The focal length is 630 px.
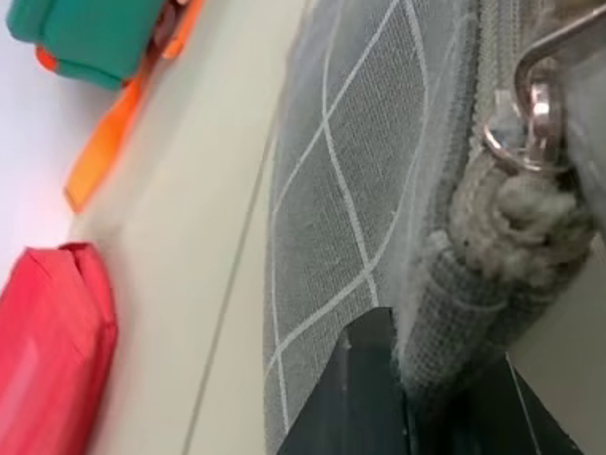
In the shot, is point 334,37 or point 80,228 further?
point 80,228

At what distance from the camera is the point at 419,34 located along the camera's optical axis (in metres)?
0.121

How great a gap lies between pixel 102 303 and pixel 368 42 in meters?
0.296

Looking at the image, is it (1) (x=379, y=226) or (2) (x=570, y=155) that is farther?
(1) (x=379, y=226)

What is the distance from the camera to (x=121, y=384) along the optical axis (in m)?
0.344

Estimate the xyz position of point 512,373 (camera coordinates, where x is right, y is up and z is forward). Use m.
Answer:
(0.023, -0.016, 0.067)

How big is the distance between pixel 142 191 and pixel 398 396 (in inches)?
16.25

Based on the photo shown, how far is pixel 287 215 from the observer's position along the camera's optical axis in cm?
14.8

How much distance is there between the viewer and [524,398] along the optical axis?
0.064 meters

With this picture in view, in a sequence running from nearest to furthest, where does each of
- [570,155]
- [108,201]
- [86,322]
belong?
[570,155] → [86,322] → [108,201]

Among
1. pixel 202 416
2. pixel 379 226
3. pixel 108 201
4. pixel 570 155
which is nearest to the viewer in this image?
pixel 570 155

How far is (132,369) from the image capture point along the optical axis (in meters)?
0.337

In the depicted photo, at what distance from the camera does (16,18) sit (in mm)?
499

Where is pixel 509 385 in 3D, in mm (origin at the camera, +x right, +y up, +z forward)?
(22, -17, 65)

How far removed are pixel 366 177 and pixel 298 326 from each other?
3.4 centimetres

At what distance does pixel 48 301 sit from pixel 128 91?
21.9cm

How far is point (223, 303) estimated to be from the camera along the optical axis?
27.4cm

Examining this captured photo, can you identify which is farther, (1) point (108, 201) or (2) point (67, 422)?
(1) point (108, 201)

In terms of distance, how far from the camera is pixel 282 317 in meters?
0.137

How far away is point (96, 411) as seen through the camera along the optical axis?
35.4 cm

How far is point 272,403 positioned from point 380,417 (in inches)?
3.05

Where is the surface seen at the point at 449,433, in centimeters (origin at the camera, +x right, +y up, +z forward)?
(1.5, -2.1, 6.1)

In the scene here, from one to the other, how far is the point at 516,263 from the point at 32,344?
0.413 meters
